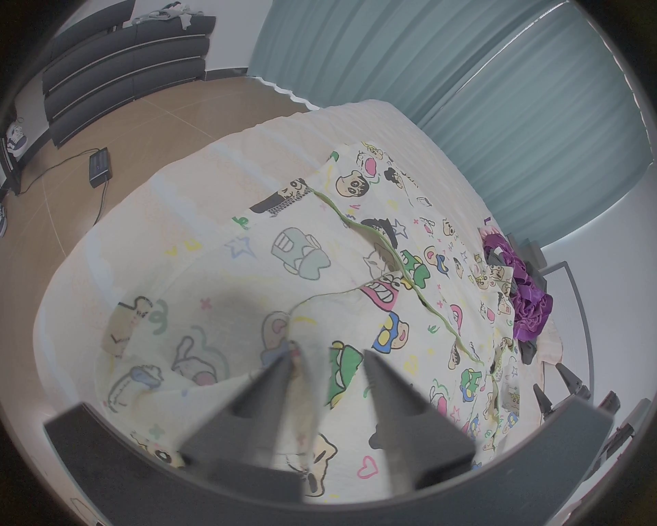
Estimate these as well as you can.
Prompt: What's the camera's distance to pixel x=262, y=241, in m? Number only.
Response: 0.122

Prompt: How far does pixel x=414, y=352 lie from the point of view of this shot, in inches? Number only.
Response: 5.8

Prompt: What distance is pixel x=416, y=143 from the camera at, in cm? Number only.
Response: 53.7

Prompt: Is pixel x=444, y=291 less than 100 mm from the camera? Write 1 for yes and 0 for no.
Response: 0

